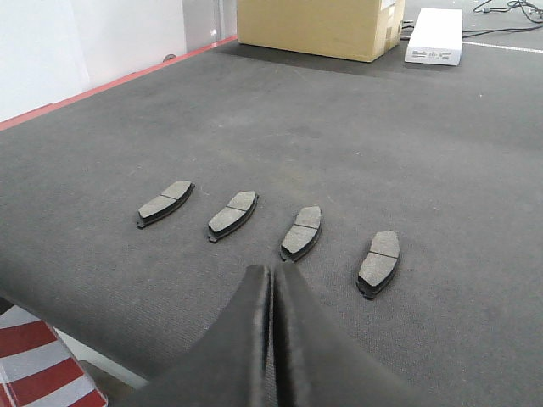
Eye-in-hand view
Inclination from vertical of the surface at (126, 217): 90 deg
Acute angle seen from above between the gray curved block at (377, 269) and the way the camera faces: 26 deg
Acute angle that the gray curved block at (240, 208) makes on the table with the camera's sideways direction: 63 deg
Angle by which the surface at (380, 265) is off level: 2 deg
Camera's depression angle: 35 deg
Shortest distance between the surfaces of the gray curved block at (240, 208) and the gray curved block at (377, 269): 6.4 inches
